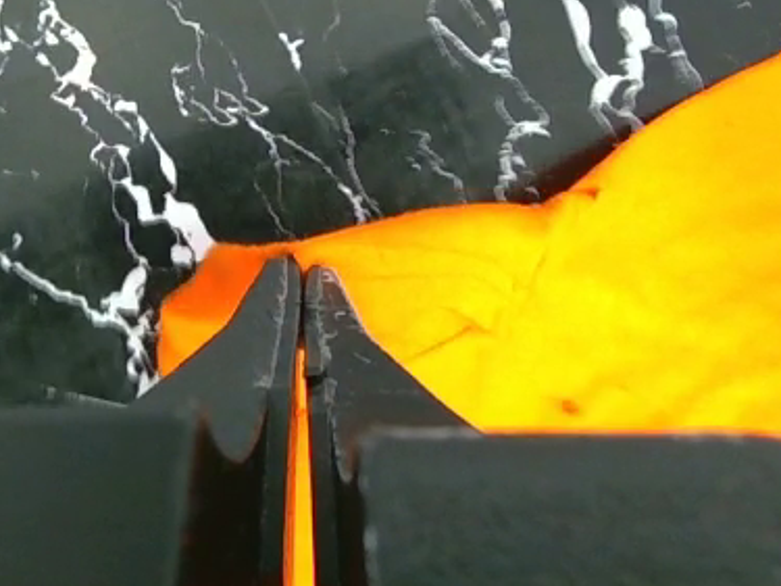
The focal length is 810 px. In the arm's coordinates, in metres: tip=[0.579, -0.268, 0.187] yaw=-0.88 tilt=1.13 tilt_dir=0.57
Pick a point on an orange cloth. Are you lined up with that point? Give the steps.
Orange cloth: at (763, 267)
Going straight down, the gripper lands at: (201, 336)
Offset right in the image ≈ 0.242 m
Offset up in the image ≈ 0.036 m
Image right, in the arm's axes = (cos(yaw), sin(yaw)) = (cos(-0.88), sin(-0.88)) = (0.637, -0.771)
Image up, in the arm's axes = (-sin(yaw), cos(yaw)) = (0.771, 0.637)
Move = offset right · image right + offset up · image up = 0.242 · (0.637, -0.771) + 0.036 · (0.771, 0.637) = (0.182, -0.164) m
New position = tip + move = (0.579, -0.268) + (0.182, -0.164) = (0.761, -0.432) m
Distance to move = √(0.182² + (-0.164)²) = 0.245 m
Lined up (within 0.02 m)? 0.245 ≥ 0.02, so no
